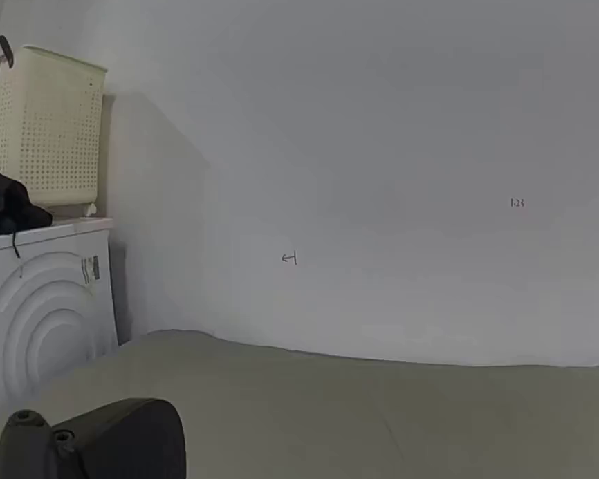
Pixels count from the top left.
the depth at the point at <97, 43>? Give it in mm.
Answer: 1327
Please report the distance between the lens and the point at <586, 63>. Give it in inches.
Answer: 33.2
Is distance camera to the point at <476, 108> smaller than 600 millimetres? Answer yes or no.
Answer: No.
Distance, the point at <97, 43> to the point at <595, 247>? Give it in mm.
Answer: 1888
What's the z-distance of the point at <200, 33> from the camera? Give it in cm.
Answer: 118.7
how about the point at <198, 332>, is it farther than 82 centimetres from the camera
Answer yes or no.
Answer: Yes.
